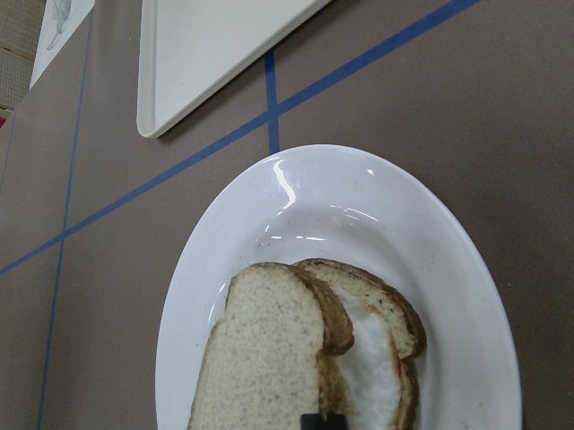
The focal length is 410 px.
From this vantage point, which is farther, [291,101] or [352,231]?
[291,101]

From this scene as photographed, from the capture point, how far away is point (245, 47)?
0.350 m

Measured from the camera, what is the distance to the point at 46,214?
63.7 centimetres

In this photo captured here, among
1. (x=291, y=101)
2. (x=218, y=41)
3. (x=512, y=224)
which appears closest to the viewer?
(x=512, y=224)

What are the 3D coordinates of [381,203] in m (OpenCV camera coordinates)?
(0.045, -0.005, 0.198)

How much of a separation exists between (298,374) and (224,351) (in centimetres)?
3.9

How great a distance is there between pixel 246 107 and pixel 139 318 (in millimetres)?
216

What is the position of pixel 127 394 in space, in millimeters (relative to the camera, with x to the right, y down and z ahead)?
(-143, 163, 370)

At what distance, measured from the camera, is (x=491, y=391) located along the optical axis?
14.9cm

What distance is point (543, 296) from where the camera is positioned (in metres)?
0.169

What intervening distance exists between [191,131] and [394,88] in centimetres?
21.3

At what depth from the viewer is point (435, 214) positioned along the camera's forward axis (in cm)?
17.1

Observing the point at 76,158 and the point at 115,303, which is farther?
the point at 76,158

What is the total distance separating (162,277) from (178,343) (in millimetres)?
104

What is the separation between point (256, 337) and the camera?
167 millimetres

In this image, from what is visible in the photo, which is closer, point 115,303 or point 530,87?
point 530,87

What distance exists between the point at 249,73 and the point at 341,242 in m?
0.186

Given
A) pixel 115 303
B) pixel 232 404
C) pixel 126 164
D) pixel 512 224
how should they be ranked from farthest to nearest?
pixel 126 164, pixel 115 303, pixel 512 224, pixel 232 404

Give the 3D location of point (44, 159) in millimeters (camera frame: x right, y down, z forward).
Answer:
(-414, -92, 705)

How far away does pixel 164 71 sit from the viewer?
0.450 m

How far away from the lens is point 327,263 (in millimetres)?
220

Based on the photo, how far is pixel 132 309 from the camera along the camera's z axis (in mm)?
395

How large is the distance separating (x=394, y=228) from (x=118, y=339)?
319 millimetres
